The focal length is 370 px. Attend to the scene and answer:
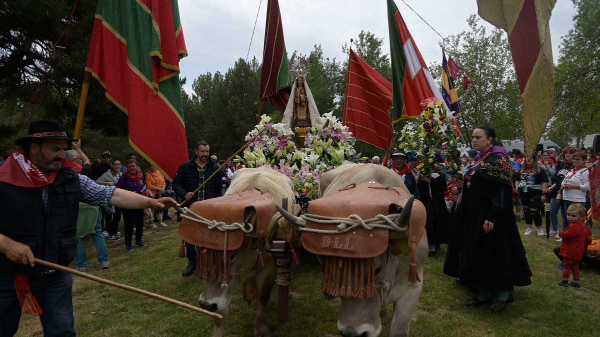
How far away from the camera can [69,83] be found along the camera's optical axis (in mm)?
9680

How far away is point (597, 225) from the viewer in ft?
33.6

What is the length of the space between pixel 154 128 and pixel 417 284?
3.66 metres

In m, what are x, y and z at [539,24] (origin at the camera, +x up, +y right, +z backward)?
(0.95, 1.58, -2.42)

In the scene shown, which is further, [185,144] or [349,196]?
[185,144]

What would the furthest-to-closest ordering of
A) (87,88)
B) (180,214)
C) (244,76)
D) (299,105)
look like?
(244,76), (299,105), (87,88), (180,214)

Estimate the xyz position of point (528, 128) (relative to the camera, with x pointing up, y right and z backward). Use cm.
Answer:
(27, 151, -241)

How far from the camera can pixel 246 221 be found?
3125mm

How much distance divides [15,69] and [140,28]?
6.67m

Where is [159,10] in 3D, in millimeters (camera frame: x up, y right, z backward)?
(2132, -1886, -4918)

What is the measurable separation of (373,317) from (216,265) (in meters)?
1.34

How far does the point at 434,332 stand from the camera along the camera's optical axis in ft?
14.0

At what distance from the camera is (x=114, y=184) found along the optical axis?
8.88 meters

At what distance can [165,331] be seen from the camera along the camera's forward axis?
439cm

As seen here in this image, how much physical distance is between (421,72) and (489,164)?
148 inches

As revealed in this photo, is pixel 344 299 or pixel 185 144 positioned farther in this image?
pixel 185 144

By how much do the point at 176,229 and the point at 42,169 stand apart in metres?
8.80

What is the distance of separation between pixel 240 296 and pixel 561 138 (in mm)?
28141

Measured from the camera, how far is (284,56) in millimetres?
8094

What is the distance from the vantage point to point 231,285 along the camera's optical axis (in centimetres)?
325

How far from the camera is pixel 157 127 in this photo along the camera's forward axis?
4.79 m

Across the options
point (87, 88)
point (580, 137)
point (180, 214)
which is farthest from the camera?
point (580, 137)

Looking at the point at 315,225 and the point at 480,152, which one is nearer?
the point at 315,225
